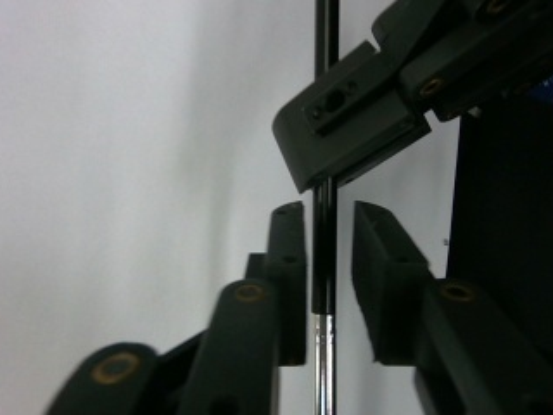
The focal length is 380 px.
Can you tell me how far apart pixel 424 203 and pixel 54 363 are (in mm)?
186

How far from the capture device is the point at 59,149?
170mm

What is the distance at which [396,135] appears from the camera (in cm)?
8.4

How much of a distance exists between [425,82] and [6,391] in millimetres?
204

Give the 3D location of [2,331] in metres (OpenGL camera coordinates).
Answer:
(-0.118, -0.054, -0.168)

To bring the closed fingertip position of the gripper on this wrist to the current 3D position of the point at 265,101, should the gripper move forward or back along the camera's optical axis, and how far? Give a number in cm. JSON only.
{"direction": "forward", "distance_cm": 6.4}

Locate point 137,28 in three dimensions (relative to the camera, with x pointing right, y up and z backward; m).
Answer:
(-0.062, 0.080, -0.172)

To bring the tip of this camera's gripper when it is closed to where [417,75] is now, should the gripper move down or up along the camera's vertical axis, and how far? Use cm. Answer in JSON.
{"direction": "up", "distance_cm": 3.6}

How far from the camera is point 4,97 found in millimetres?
168

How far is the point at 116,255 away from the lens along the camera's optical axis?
172 mm

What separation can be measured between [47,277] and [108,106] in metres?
0.080

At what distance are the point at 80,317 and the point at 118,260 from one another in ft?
0.098

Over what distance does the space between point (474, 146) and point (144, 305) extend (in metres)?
0.178

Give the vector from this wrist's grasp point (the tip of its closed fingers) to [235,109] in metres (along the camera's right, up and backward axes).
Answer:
(-0.035, 0.053, -0.063)

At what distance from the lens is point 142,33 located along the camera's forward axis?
172 mm

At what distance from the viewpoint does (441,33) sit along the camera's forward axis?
7.9 cm

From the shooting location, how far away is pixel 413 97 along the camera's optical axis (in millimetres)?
80

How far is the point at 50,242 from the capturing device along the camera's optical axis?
17.0cm

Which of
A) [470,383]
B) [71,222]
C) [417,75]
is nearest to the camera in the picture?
[470,383]

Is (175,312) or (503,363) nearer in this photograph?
(503,363)

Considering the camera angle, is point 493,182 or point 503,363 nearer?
point 503,363

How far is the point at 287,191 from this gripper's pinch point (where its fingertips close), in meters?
0.068

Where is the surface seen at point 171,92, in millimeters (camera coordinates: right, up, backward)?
(-47, 52, -173)

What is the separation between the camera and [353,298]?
0.181 metres

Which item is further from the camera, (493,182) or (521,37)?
(493,182)

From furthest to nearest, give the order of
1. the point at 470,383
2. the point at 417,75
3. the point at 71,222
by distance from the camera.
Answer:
the point at 71,222
the point at 417,75
the point at 470,383
